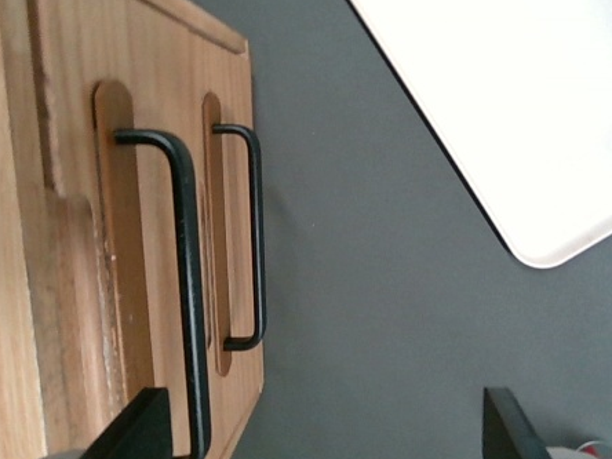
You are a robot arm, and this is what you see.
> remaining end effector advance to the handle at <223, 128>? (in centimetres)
23.7 centimetres
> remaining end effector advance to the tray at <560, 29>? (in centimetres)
34.6 centimetres
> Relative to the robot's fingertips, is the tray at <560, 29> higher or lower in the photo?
higher
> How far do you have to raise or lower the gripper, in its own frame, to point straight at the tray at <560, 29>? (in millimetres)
178 millimetres up
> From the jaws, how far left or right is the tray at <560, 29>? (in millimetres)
193 millimetres right
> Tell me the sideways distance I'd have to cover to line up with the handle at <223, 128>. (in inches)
3.3 inches left
